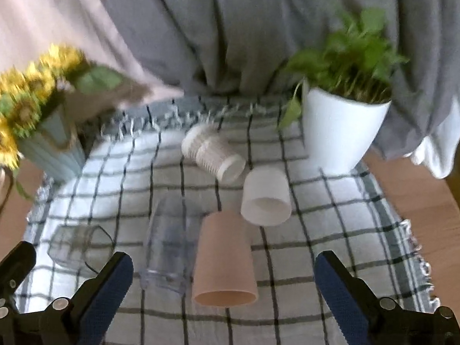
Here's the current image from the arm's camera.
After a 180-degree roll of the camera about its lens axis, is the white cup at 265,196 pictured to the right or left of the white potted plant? Right.
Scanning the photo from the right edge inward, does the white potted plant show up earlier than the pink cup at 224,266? Yes.
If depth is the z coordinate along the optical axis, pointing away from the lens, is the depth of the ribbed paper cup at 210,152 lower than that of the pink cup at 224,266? No.
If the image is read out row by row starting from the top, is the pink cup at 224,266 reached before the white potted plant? No.
